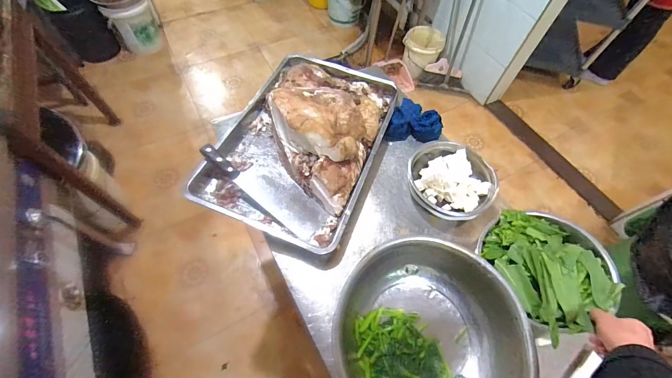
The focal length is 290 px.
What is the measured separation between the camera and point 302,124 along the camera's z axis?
67.6 cm

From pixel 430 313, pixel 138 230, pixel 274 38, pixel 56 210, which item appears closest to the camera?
pixel 430 313

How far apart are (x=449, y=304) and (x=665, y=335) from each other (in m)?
1.162

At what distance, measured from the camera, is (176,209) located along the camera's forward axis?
5.107ft

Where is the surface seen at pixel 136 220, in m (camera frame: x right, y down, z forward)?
(-1.002, 0.156, 1.467)

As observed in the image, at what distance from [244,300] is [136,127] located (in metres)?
1.330

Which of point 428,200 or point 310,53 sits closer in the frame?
point 428,200

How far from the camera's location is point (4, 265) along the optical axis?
0.681 meters

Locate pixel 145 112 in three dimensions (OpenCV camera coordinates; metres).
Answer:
(-1.238, -0.497, 1.897)

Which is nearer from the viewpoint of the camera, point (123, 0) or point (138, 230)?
point (138, 230)

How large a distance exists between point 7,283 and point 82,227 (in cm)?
68.0

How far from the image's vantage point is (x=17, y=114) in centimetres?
92.3

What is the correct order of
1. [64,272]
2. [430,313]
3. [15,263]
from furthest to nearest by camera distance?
1. [64,272]
2. [15,263]
3. [430,313]

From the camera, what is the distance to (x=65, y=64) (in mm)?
1712

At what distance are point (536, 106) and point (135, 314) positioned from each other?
8.414 ft

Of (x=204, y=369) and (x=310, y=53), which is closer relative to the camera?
(x=204, y=369)

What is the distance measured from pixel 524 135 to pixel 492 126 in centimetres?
20.1

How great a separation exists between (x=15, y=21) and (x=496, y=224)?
5.767 feet

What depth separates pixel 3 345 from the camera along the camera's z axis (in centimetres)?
61.1

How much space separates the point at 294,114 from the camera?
26.97 inches

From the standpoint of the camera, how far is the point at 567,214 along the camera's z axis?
1.633 m

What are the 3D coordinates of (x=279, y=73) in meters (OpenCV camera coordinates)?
(-0.177, -0.362, 0.918)

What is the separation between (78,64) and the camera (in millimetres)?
1853
